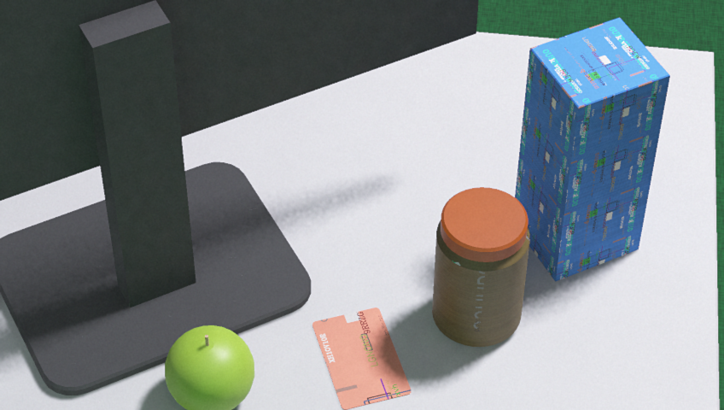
narrower than 5 centimetres, the jar? Return a boolean.
false
Would a 20 centimetres slot accommodate the box widthwise? Return a boolean.
true
From where this photo was taken, how far away is the jar? Use cm. A rough figure will do. Say it as you would aloud.
one hundred twenty-nine centimetres
What is the longest measurement of the jar? Use cm. A rough figure will do. Say it as you would aloud.
thirteen centimetres
